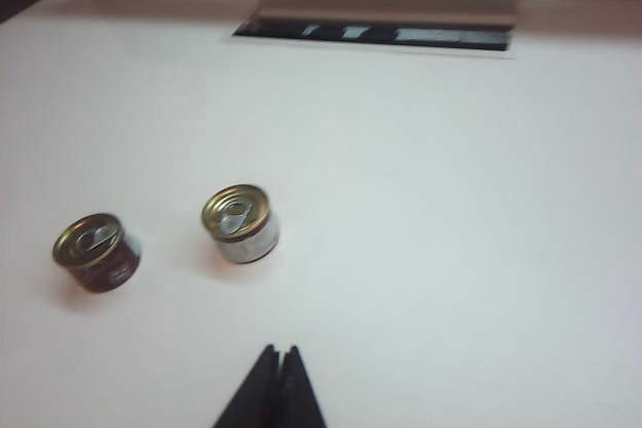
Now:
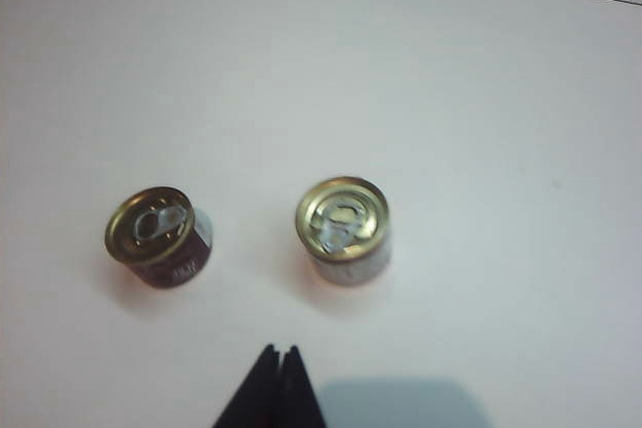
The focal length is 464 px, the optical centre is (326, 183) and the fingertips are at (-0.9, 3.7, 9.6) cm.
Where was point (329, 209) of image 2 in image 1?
[227, 207]
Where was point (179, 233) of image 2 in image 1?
[111, 243]
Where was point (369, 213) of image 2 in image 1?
[256, 205]
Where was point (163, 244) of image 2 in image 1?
[99, 251]
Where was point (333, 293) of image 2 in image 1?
[237, 270]
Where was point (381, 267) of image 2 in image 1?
[271, 246]
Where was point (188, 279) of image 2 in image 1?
[123, 281]
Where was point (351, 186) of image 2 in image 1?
[242, 191]
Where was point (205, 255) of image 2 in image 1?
[135, 262]
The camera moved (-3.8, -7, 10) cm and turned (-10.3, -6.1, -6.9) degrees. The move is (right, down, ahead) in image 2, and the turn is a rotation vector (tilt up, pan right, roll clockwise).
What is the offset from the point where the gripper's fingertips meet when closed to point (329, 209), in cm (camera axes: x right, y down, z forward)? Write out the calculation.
Same point in image 1: (227, 207)
Lens distortion: small
With the camera's turn undone = (227, 207) rotated by (10.3, 6.1, 6.9) degrees = (280, 115)
Parallax in y = 115 - 209 = -94 px
Pixels from centre = 115 - 183 = -68 px
Depth = (focal length * move down - pixels from centre * move ahead) / parallax = (464 * (-7) - (-68) * 10) / (-94) = (-3248 - (-680)) / (-94) = -2568 / (-94) = 27.3 cm
Right of the camera = (x - centre x) * depth / focal length = (329 - 326) * 27.3 / 464 = 0.2 cm
Down from the camera = (y - centre y) * depth / focal length = (209 - 183) * 27.3 / 464 = 1.5 cm
Offset = (right, down, depth) - fingertips = (0.2, 1.5, 27.3) - (-0.9, 3.7, 9.6) = (1.1, -2.2, 17.7) cm
Would closing now pinch that exact spot? no
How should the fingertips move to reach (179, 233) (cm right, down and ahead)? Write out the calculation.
Same point in image 1: (111, 243)
Lens distortion: small
With the camera's turn undone = (111, 243) rotated by (10.3, 6.1, 6.9) degrees = (168, 136)
Parallax in y = 136 - 233 = -97 px
Pixels from centre = 136 - 183 = -47 px
Depth = (focal length * move down - pixels from centre * move ahead) / parallax = (464 * (-7) - (-47) * 10) / (-97) = (-3248 - (-470)) / (-97) = -2778 / (-97) = 28.6 cm
Right of the camera = (x - centre x) * depth / focal length = (179 - 326) * 28.6 / 464 = -9.1 cm
Down from the camera = (y - centre y) * depth / focal length = (233 - 183) * 28.6 / 464 = 3.1 cm
Offset = (right, down, depth) - fingertips = (-9.1, 3.1, 28.6) - (-0.9, 3.7, 9.6) = (-8.2, -0.6, 19.0) cm
Would closing now pinch that exact spot? no
